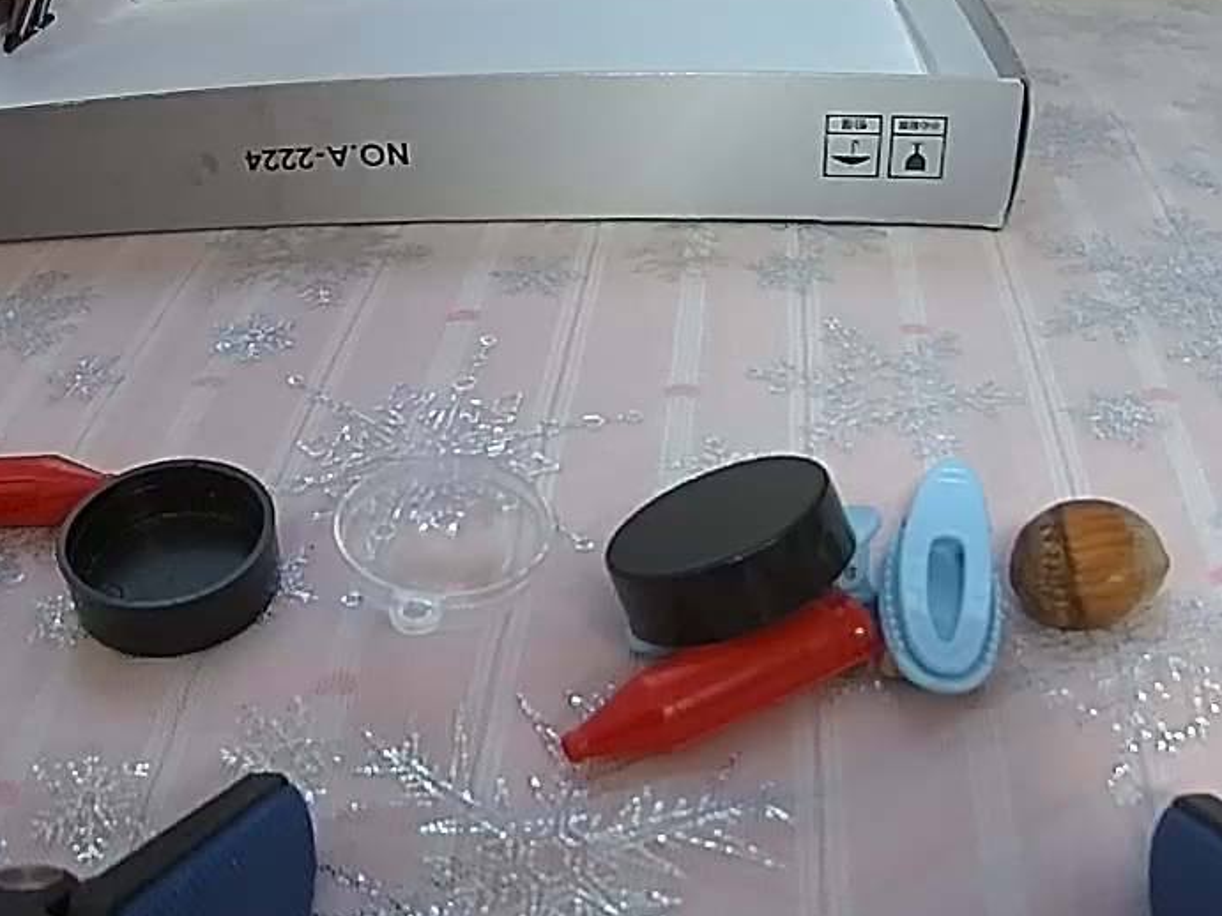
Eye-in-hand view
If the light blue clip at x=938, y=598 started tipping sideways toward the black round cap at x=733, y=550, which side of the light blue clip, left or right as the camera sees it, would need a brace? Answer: left
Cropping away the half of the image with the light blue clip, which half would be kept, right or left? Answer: left
